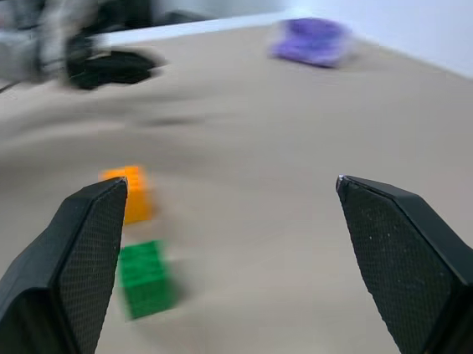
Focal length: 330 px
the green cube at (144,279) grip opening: 26 mm
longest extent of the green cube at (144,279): 42 mm
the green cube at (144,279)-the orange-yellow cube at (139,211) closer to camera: The green cube
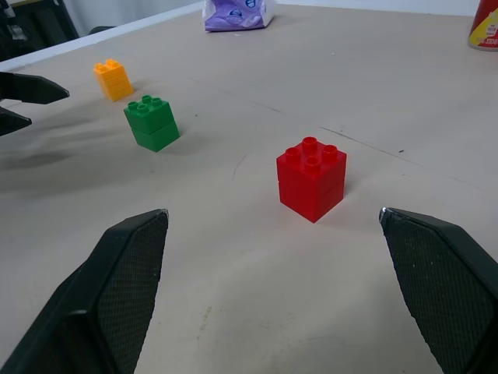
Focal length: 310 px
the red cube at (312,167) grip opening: 47 mm
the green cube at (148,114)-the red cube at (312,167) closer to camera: The red cube
